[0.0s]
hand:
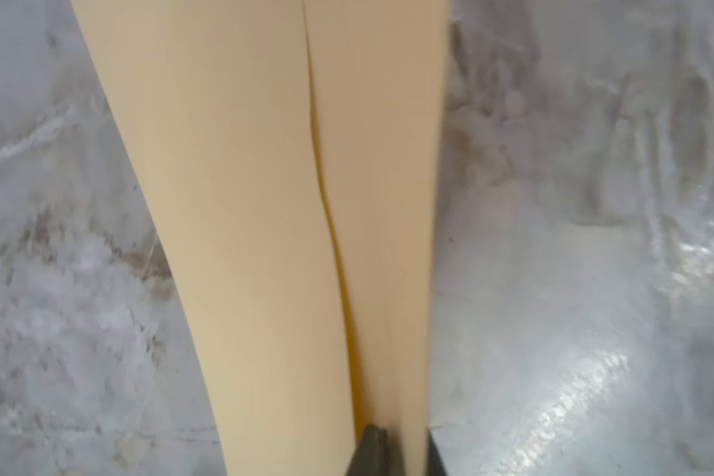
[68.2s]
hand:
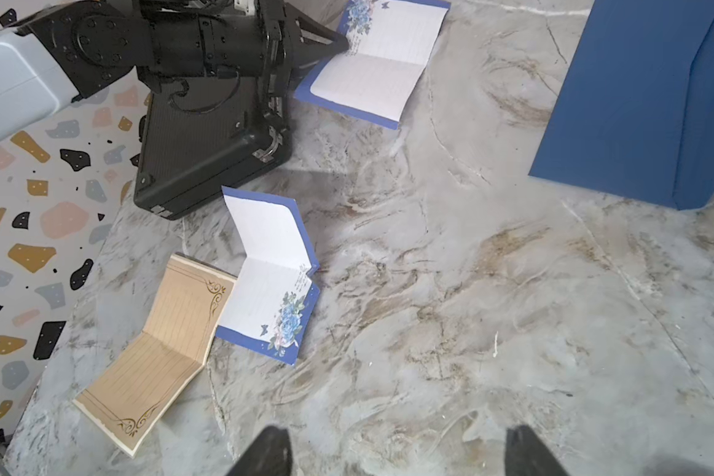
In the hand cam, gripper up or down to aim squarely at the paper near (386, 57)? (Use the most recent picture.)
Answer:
Up
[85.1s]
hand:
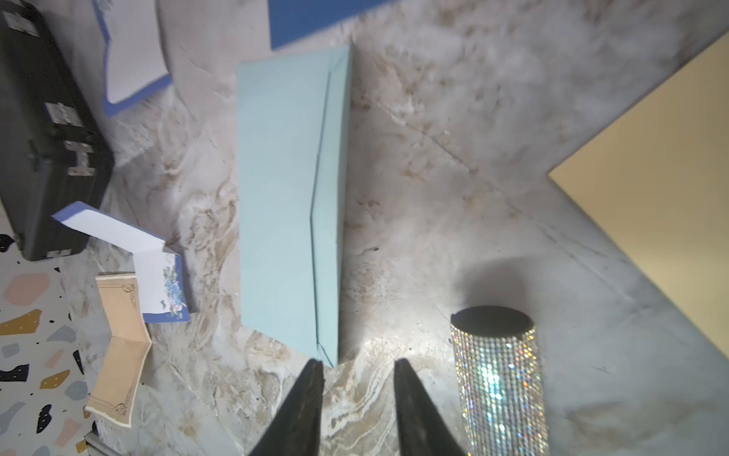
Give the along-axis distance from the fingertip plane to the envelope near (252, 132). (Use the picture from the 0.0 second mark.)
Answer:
76 mm
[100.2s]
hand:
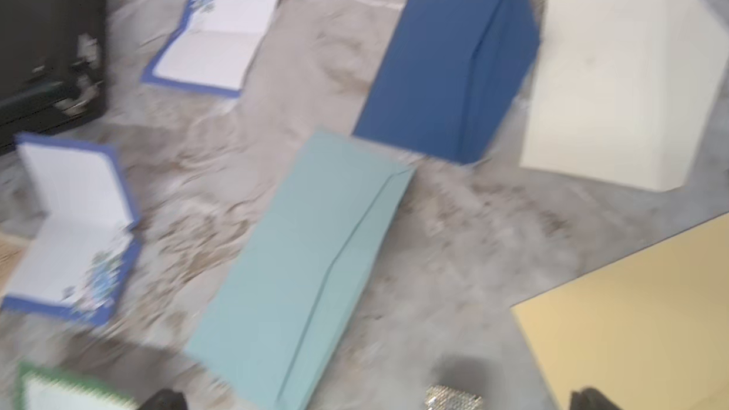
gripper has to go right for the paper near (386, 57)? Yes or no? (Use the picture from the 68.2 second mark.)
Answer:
No
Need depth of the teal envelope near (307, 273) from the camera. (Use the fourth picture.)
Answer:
340 mm
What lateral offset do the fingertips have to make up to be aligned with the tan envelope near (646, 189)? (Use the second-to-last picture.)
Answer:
124 mm to the right
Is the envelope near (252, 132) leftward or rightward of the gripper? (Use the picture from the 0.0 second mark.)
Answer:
Left
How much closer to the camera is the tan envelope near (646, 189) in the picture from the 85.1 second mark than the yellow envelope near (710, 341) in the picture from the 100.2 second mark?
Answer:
163 mm
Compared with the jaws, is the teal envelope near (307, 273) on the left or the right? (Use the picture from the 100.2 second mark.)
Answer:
Left
